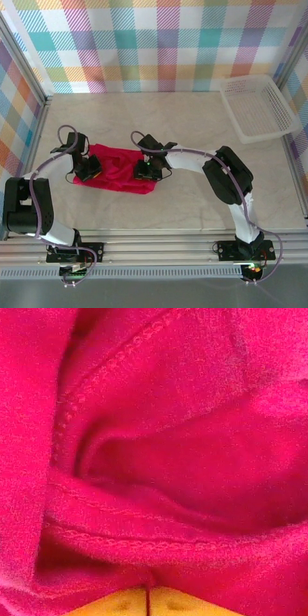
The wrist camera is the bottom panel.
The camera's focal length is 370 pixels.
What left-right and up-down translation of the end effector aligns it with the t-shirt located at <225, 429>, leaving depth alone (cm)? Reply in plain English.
The horizontal and vertical correction to target the t-shirt located at <225, 429> is 1.9 cm to the right and 4.1 cm up.
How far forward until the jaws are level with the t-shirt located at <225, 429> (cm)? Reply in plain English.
The approach-axis offset between the TCP and the t-shirt located at <225, 429> is 1.7 cm.
